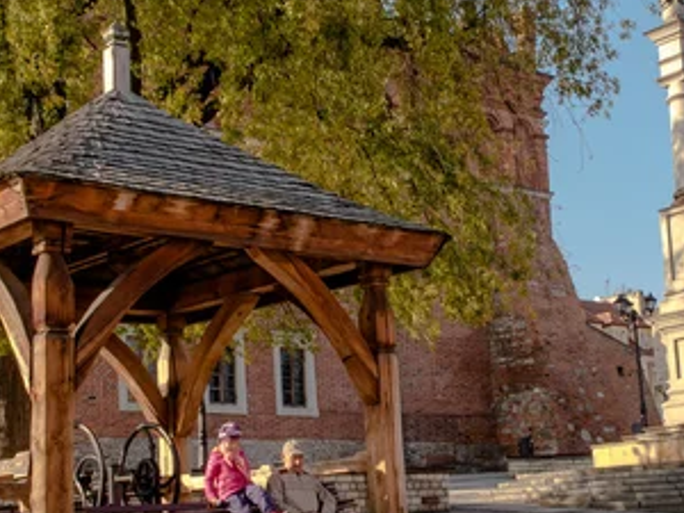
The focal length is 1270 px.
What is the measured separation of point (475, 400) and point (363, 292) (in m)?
27.8

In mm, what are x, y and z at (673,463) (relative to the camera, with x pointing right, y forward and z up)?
(5491, 20659, -3435)

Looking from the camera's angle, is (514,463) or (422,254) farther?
(514,463)

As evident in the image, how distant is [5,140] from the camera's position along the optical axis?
42.1ft

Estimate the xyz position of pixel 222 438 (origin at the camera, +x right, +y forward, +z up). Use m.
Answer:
(-0.84, 9.00, -1.29)

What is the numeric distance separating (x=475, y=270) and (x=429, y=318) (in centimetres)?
120

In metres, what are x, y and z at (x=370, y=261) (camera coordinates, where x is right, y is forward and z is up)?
(0.21, 9.11, -0.03)

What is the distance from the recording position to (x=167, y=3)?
14079 millimetres

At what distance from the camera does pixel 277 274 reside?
863 centimetres

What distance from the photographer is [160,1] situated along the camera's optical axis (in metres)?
14.1

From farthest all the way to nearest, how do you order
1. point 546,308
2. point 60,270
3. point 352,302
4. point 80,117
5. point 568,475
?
1. point 546,308
2. point 568,475
3. point 352,302
4. point 80,117
5. point 60,270

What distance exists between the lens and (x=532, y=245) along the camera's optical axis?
52.5 feet

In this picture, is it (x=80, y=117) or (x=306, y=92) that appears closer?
(x=80, y=117)

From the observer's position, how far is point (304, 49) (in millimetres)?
14066

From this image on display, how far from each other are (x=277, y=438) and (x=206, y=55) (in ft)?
62.3

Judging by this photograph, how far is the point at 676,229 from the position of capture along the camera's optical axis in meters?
22.5

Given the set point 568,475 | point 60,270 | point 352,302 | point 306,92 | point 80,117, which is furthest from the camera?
point 568,475

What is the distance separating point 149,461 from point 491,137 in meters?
7.69

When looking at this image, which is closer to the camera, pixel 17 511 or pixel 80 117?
pixel 80 117

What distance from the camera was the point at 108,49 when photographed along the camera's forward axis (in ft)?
32.2

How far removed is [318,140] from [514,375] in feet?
76.9

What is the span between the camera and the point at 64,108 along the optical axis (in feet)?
44.1

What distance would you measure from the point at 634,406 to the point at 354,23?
27.5 meters
